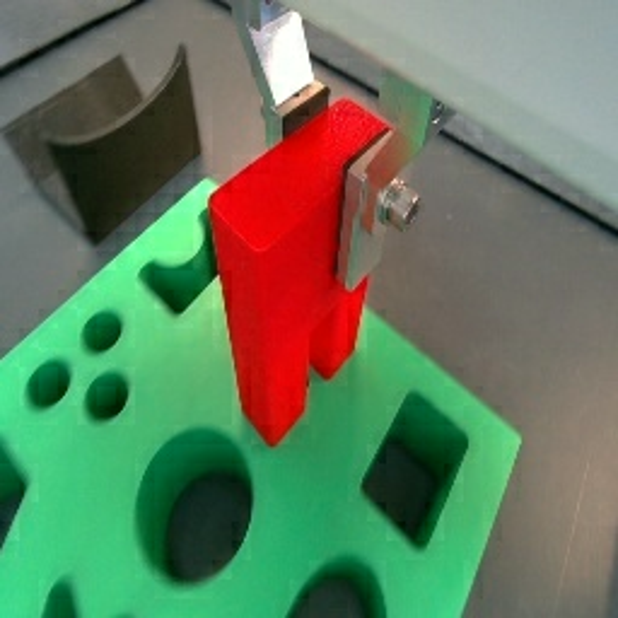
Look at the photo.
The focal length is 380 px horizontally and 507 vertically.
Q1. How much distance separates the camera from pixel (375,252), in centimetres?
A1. About 14.1 cm

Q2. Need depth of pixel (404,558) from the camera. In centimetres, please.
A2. About 16.3 cm

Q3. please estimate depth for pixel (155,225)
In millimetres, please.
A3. About 245 mm

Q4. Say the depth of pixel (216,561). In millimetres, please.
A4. About 202 mm

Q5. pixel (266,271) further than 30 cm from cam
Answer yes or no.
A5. No

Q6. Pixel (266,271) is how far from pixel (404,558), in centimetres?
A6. About 11.7 cm

